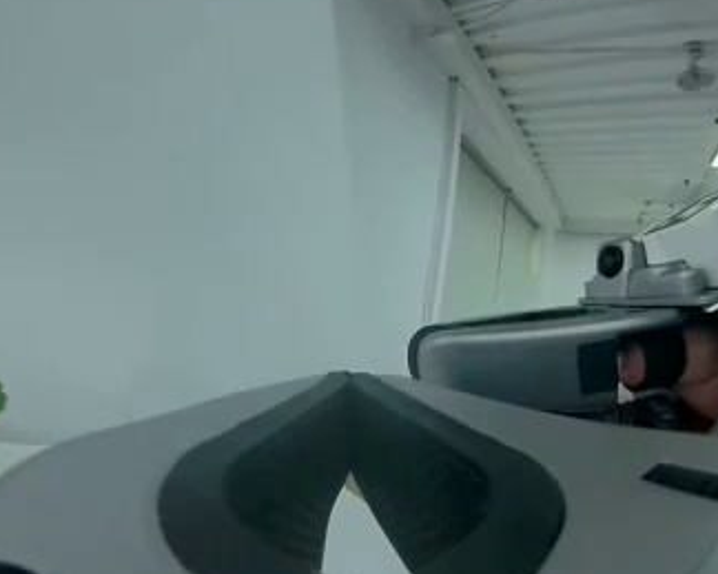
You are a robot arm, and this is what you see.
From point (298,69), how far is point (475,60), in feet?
4.6 feet
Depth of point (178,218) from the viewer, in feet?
2.4 feet
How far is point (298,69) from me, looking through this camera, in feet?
2.9 feet
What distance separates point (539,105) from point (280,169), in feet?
7.4 feet
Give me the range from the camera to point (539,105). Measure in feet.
7.0 feet
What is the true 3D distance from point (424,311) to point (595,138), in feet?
7.5 feet
